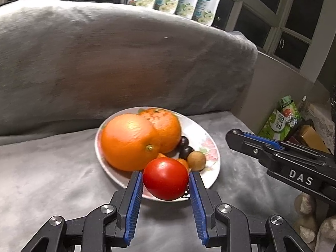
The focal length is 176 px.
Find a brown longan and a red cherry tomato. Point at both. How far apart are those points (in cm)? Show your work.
Brown longan: pixel (196, 159), depth ≈ 22.6 cm
Red cherry tomato: pixel (166, 178), depth ≈ 11.3 cm
Difference across the image ≈ 4.0 cm
Depth difference = 22.6 − 11.3 = 11.3 cm
Straight-line distance = √(difference across the image² + depth difference²) = √(4.0² + 11.3²) = 12.0 cm
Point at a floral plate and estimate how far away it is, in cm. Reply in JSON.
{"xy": [211, 166], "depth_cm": 24.1}
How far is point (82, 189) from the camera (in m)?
0.188
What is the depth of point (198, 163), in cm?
22.7
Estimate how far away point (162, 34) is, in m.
0.233
